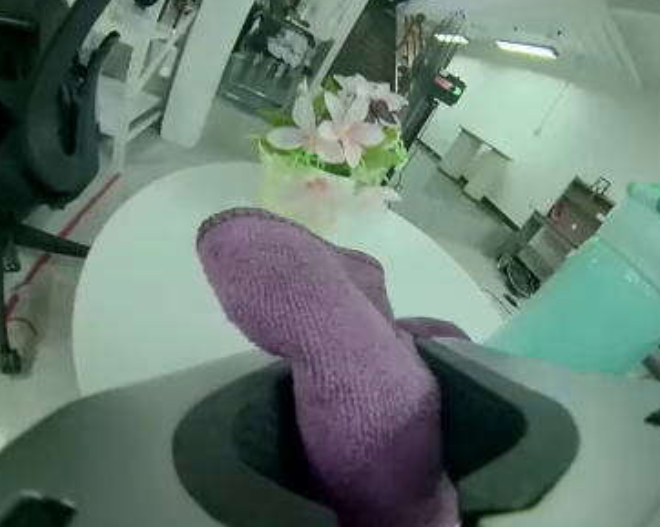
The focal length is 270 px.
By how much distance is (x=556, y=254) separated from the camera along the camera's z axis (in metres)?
2.417

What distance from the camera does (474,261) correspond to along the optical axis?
2.457m

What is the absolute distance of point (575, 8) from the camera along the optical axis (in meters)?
1.330

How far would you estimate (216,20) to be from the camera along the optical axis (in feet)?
3.612

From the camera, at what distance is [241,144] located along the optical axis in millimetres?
1799

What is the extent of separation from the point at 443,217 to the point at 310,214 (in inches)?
99.11

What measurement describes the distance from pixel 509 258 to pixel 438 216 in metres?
0.982

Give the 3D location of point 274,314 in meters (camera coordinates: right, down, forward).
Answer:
(-0.014, 0.013, 0.069)

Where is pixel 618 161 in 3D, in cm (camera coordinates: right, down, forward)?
(309.2, -93.6, 186.9)

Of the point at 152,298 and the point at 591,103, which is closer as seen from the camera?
the point at 152,298

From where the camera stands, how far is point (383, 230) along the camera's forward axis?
1.430ft

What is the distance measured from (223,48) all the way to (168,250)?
64.94 inches

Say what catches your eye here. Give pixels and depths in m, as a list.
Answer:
- cloth (330, 369): 0.066 m

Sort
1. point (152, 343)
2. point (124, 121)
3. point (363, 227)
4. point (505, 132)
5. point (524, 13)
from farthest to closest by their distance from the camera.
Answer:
point (505, 132), point (524, 13), point (124, 121), point (363, 227), point (152, 343)

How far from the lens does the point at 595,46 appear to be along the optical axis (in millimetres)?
1704

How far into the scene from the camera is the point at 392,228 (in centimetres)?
45.4

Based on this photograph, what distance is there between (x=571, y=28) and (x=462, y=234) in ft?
9.664
